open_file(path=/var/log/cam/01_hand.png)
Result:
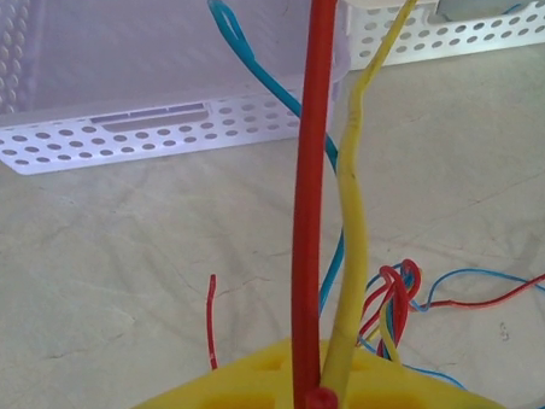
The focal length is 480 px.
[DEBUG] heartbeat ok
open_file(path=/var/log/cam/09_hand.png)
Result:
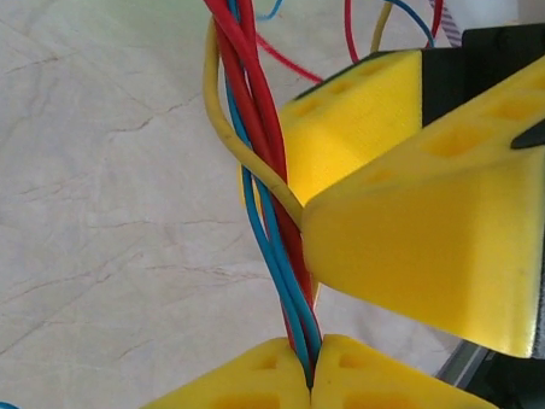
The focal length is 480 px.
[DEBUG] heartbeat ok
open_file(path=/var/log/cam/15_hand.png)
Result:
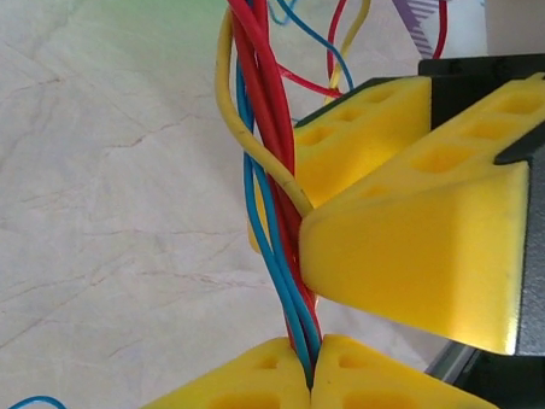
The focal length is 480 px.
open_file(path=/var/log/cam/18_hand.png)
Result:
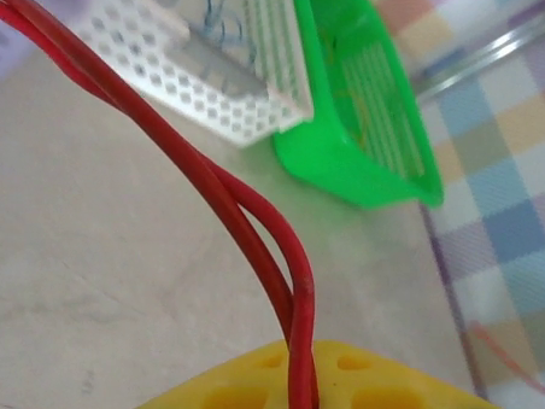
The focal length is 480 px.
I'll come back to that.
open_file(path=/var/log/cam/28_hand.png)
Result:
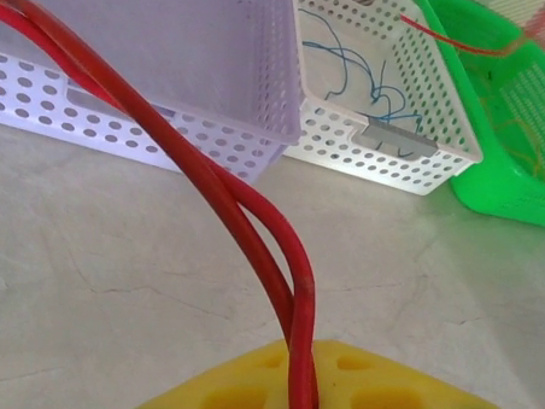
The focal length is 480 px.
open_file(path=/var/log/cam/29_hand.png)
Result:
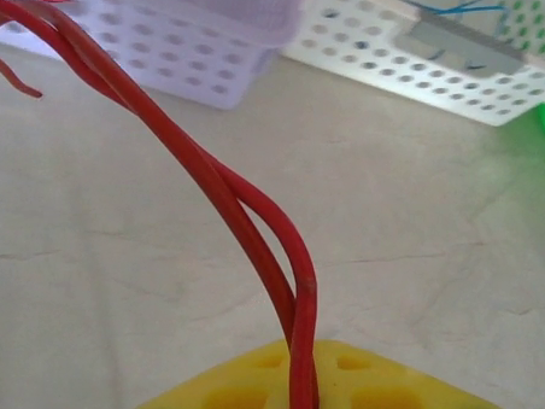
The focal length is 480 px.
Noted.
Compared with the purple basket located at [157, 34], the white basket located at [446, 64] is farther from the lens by 7.0 centimeters.
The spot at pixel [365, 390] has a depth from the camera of 7.1 centimeters.
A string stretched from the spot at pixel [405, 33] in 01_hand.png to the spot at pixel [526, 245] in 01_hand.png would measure 17.5 centimeters.
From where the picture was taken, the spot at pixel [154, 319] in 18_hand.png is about 31.1 centimeters away.
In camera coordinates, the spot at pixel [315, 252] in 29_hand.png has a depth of 27.6 centimeters.
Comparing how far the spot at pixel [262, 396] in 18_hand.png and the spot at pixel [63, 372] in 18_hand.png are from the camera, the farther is the spot at pixel [63, 372] in 18_hand.png.
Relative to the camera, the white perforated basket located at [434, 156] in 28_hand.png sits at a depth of 45.3 centimeters.
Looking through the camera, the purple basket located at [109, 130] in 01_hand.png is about 31.3 centimeters away.
